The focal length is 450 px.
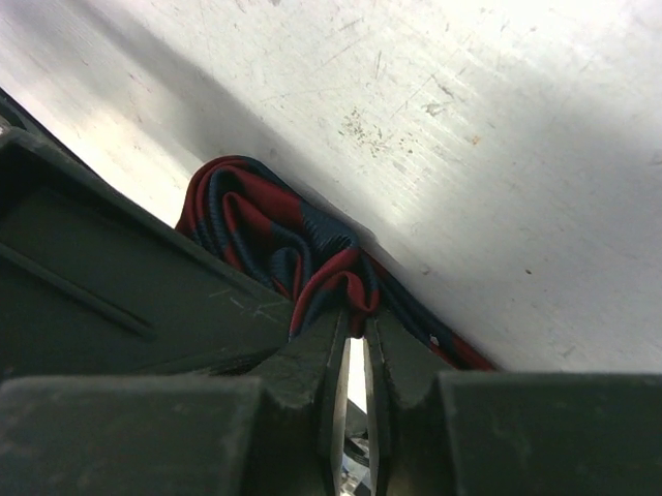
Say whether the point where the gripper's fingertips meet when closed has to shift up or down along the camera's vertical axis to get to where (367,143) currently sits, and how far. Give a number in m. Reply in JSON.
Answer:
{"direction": "up", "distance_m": 0.040}

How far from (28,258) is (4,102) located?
1.323ft

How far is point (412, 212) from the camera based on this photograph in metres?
0.103

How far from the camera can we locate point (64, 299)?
108 mm

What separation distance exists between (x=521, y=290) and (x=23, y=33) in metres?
0.249

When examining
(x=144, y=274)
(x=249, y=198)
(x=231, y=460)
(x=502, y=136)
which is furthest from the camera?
(x=249, y=198)

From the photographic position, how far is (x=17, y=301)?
0.106 meters

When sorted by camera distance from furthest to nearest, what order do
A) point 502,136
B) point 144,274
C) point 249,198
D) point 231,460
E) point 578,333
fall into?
point 249,198, point 144,274, point 578,333, point 502,136, point 231,460

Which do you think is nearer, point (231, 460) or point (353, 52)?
point (231, 460)

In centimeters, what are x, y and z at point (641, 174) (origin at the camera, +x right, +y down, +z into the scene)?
(4.3, -1.0, 5.8)

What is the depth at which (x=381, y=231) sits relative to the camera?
119mm

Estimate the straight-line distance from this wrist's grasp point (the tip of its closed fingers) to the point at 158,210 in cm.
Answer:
19.4

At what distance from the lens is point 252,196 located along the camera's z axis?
0.138m

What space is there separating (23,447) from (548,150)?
2.75 inches

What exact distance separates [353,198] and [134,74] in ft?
0.316

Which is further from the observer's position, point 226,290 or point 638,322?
point 226,290

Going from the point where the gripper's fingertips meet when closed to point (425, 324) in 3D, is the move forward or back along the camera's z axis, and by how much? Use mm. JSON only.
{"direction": "back", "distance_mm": 18}

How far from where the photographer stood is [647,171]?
0.188 ft

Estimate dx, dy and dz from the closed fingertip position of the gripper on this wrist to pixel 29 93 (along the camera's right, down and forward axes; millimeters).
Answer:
(-210, -122, 165)

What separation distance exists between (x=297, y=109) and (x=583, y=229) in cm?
6.7

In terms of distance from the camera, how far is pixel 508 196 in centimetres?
7.8

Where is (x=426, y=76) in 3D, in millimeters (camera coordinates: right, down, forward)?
(16, -28, 72)

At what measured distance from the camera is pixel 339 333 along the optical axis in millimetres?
114

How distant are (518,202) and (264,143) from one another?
3.00 inches

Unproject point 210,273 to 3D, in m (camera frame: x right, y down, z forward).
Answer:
(-0.031, 0.007, 0.120)

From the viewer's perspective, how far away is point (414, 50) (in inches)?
2.77

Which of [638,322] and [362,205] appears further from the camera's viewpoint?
[362,205]
